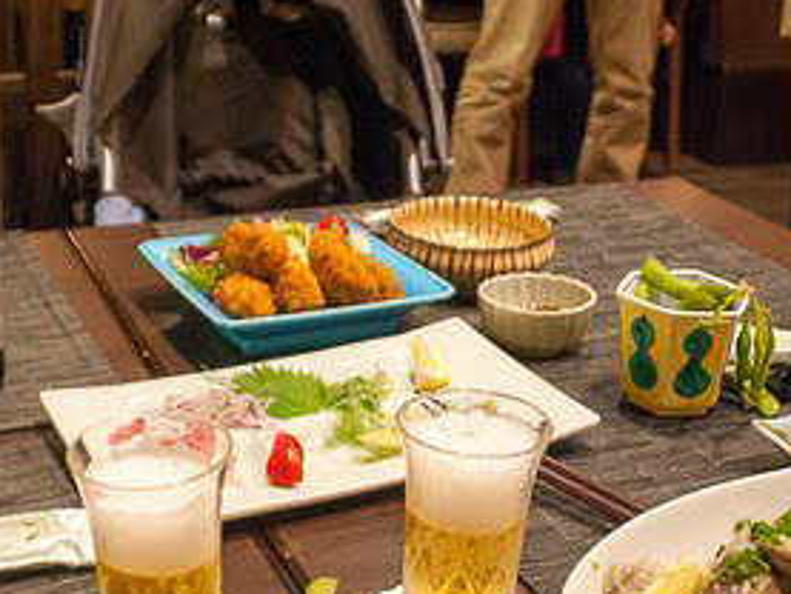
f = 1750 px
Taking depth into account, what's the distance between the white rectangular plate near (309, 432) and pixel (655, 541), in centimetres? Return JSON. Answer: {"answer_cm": 21.6}
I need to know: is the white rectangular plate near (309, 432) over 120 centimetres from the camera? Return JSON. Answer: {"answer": false}
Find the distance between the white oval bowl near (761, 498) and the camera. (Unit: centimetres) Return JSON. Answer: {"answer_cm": 79.7}
